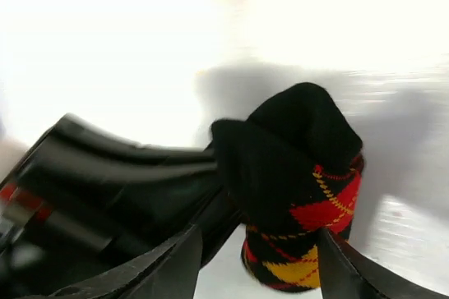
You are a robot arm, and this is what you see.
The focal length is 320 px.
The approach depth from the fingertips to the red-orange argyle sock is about 1.9 centimetres.
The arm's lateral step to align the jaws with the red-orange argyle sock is 1.4 centimetres to the right.
